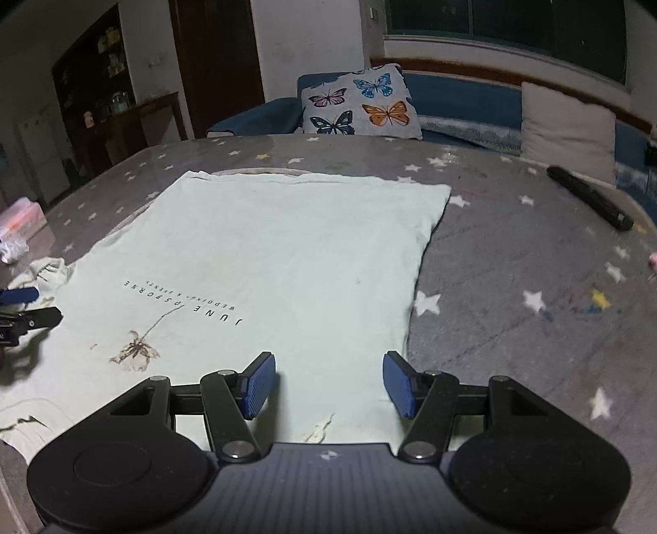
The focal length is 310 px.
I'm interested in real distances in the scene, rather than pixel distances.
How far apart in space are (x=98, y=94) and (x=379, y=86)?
3.65 m

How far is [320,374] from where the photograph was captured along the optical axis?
0.16 metres

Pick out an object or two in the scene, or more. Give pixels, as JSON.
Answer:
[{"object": "black remote", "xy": [589, 197]}]

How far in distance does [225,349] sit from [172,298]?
8.3 centimetres

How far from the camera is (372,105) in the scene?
1416mm

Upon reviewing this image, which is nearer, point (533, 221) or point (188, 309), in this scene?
point (188, 309)

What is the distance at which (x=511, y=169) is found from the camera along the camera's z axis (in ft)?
1.28

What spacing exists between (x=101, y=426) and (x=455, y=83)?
1846 mm

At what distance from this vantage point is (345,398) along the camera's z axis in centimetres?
14.7

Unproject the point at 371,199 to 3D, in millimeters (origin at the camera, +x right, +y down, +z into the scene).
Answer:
(45, -72, 319)

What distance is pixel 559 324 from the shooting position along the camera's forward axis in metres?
0.17

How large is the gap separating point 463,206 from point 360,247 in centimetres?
13.9

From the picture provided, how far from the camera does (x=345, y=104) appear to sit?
4.744 ft

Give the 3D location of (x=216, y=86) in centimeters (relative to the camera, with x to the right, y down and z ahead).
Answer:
(-91.4, -150.6, 213.1)

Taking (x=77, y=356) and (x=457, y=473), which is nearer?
(x=457, y=473)

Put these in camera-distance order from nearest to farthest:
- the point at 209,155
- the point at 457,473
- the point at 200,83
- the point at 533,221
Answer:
1. the point at 457,473
2. the point at 533,221
3. the point at 209,155
4. the point at 200,83

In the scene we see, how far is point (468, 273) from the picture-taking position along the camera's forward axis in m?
0.23

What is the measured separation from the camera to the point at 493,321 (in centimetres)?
18.5
